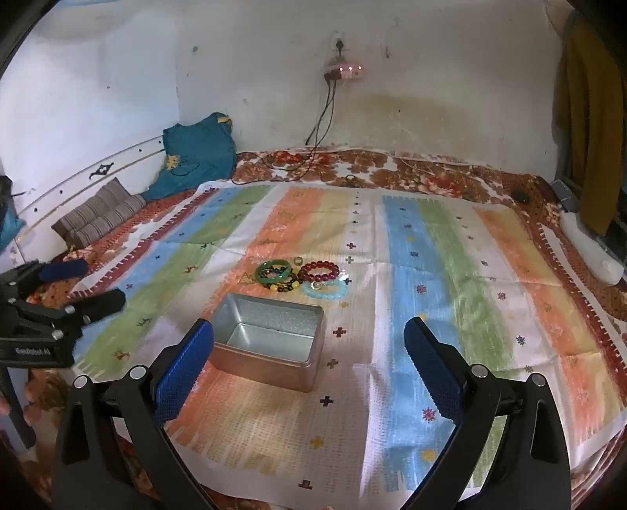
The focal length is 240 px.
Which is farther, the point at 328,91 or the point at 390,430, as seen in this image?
the point at 328,91

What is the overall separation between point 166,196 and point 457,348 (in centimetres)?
103.4

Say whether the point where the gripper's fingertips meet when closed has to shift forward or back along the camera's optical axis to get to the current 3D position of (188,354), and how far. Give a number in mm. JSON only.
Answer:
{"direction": "back", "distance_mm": 49}

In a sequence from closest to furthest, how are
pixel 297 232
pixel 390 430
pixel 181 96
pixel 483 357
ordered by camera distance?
pixel 390 430
pixel 483 357
pixel 297 232
pixel 181 96

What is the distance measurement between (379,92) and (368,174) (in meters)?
0.394

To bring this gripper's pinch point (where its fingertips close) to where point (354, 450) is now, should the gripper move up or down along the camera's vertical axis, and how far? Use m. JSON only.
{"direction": "down", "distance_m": 0.156}

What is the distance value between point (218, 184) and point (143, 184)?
0.442 meters

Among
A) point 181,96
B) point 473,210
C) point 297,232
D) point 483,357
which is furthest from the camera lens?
point 181,96

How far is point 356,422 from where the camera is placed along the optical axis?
0.689 feet

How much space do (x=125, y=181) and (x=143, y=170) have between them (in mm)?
122

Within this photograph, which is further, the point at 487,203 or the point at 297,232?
the point at 487,203

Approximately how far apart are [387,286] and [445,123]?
874mm

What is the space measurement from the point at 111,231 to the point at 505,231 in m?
1.277

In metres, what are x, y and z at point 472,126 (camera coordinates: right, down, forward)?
(0.704, -0.572, 0.777)

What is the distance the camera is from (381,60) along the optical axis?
29.02 inches

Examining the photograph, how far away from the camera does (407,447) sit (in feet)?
0.608

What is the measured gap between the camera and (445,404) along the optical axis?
0.064 m

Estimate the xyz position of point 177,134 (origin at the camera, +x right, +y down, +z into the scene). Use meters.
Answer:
(-0.710, -0.639, 1.004)

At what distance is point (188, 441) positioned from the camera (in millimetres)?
180

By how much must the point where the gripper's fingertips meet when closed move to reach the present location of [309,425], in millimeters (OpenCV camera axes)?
(-5, 147, 87)

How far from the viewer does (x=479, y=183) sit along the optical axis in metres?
0.767

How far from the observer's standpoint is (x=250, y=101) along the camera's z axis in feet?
3.217

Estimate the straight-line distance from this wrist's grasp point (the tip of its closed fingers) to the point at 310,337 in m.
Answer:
0.209

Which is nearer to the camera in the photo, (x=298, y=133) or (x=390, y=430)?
(x=390, y=430)

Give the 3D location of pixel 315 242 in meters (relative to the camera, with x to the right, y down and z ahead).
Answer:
(0.006, -0.032, 0.530)

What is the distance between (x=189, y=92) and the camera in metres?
1.005

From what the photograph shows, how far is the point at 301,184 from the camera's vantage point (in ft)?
2.689
